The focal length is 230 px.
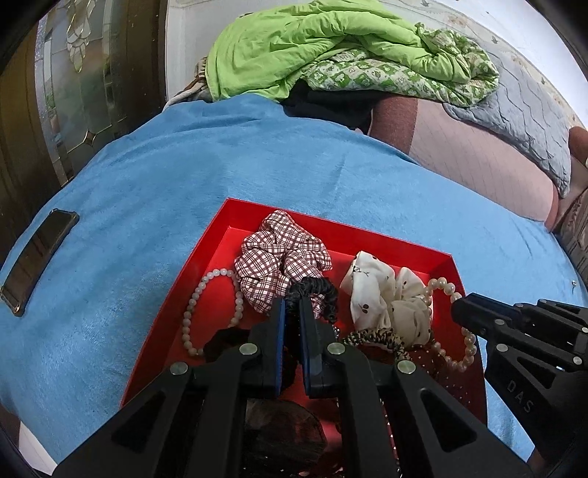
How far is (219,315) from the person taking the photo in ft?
0.495

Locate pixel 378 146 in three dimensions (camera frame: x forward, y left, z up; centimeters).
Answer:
(45.1, -19.6, 22.4)

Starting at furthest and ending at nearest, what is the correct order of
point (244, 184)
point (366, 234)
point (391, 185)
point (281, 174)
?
point (391, 185) → point (281, 174) → point (244, 184) → point (366, 234)

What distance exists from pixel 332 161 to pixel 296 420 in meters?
0.356

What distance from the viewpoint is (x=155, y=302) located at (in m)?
0.150

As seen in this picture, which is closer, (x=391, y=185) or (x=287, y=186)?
(x=287, y=186)

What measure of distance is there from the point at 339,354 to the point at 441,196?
0.410m

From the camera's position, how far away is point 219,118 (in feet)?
1.316

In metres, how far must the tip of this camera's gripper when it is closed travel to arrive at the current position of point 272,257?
0.040

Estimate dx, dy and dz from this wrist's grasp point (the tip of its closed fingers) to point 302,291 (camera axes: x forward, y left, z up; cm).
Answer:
(0.2, -0.6, 0.8)

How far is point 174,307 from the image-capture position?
0.127 metres

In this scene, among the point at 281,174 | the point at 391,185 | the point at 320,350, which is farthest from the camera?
the point at 391,185

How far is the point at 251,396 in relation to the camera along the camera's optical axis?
0.219 feet

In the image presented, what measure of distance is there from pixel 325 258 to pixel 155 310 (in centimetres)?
14.1

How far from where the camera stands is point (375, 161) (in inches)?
15.47

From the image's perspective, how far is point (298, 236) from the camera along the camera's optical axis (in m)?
0.176

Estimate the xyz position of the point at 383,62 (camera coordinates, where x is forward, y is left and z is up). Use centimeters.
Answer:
(39.8, -23.2, 46.8)

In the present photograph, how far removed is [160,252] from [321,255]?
0.144m

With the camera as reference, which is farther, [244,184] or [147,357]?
[244,184]

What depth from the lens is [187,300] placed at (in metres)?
0.146

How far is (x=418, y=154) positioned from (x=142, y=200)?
584 millimetres

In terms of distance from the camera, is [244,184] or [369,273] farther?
[244,184]

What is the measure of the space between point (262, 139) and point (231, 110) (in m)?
0.152

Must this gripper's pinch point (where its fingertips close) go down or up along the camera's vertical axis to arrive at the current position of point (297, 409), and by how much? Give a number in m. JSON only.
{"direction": "down", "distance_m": 0.040}

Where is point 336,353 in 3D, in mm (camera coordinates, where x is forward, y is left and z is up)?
(75, -16, -40)

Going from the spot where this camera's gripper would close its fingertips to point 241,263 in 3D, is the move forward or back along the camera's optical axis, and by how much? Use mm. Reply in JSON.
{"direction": "forward", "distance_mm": 26}

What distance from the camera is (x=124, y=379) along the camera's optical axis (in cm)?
10.2
